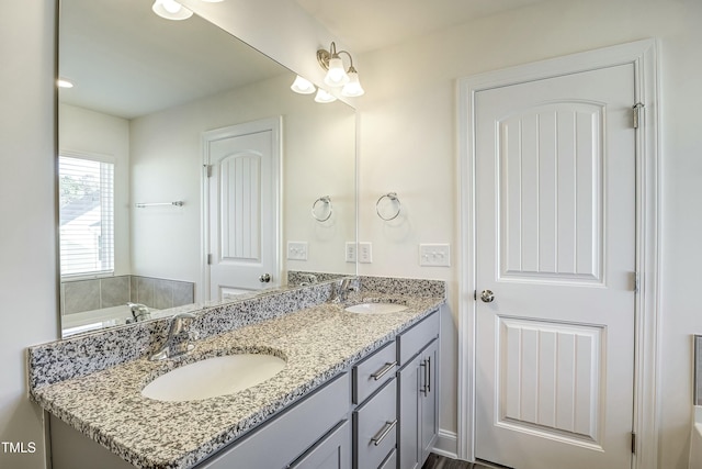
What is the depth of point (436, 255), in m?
2.04
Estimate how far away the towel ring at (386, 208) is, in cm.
217.0
